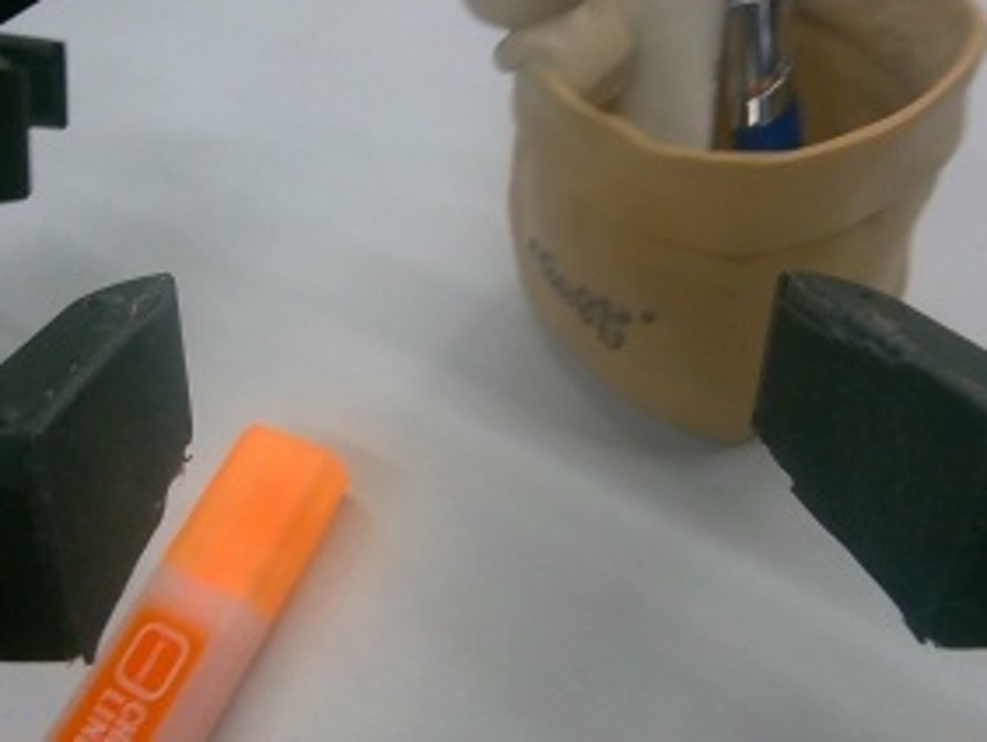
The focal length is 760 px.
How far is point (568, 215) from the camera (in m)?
0.141
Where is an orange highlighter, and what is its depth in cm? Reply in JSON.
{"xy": [155, 694], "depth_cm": 13.6}
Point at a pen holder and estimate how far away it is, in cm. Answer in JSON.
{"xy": [663, 229], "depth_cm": 12.2}
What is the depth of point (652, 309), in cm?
13.7
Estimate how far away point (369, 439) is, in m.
0.183
